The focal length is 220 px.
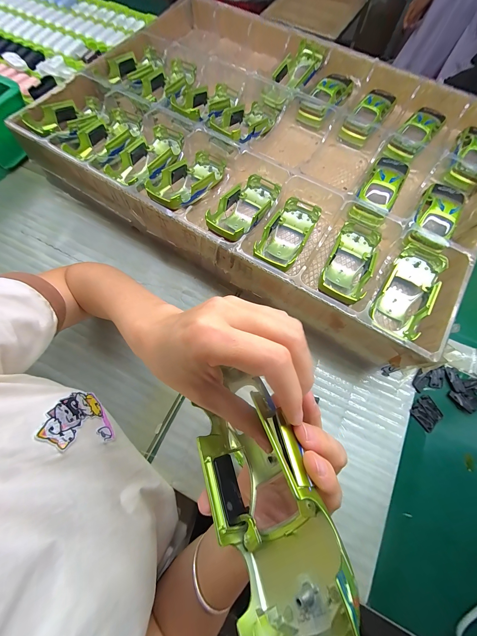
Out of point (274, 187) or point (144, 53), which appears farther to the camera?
point (144, 53)

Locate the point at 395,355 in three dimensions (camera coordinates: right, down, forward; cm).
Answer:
(16.8, 4.1, 24.2)

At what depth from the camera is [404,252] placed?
11.59 inches

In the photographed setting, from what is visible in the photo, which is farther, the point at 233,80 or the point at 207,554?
the point at 233,80

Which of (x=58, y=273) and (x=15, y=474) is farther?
(x=58, y=273)

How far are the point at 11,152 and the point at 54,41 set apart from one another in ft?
1.229

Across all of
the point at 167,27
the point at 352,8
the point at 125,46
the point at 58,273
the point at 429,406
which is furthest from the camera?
the point at 352,8

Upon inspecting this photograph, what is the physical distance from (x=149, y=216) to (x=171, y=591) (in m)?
0.422

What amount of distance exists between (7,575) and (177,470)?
16.9 centimetres

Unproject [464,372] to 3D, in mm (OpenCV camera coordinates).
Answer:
(319, 77, 318)

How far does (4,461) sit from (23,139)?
42.6 cm

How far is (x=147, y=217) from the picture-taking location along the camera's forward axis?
0.301m

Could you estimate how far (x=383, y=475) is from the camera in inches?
10.83

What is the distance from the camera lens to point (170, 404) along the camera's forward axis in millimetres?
301

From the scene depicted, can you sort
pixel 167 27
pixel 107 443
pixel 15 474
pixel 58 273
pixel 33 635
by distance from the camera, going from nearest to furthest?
pixel 33 635
pixel 15 474
pixel 107 443
pixel 58 273
pixel 167 27

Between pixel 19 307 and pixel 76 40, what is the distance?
71.9cm

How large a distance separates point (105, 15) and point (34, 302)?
0.867 meters

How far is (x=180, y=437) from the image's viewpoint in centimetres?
28.9

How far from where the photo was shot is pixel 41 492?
0.514 ft

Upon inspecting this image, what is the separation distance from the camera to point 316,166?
1.167 feet

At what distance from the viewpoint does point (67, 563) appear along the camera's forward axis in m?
0.150

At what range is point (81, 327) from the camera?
0.328 meters

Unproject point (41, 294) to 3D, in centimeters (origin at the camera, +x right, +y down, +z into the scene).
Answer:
(-19.7, -2.3, 22.5)
